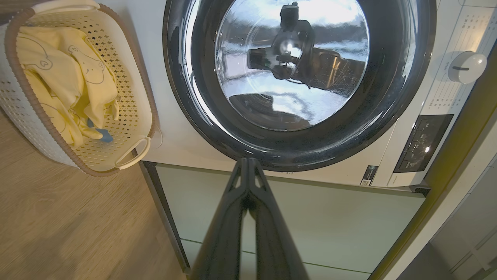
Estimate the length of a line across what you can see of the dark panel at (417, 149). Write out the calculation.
Actual size: about 14.1 cm
Endpoints: (406, 172), (436, 114)
Size in pixels = sqrt((436 - 406)^2 + (172 - 114)^2) = 65 px
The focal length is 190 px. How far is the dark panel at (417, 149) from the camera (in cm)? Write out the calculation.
Depth = focal length * actual size / size in pixels = 190 * 14.1 / 65 = 41.2 cm
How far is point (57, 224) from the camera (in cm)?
39.8
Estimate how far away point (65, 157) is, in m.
0.315
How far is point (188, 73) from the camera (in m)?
0.406
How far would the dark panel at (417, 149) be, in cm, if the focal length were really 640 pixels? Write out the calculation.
Depth = focal length * actual size / size in pixels = 640 * 14.1 / 65 = 138.8 cm
